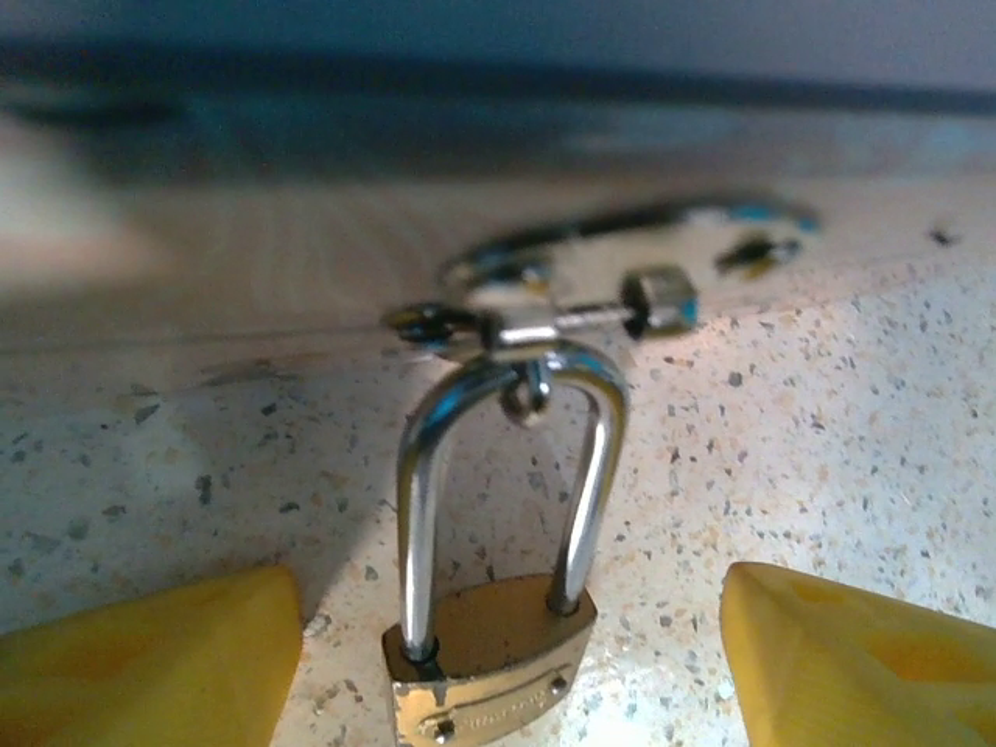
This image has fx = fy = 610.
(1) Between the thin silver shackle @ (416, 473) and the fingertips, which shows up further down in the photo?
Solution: The fingertips.
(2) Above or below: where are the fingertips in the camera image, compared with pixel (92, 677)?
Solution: Above.
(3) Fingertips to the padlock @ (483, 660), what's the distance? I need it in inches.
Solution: 0.6
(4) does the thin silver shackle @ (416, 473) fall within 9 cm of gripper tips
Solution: Yes.
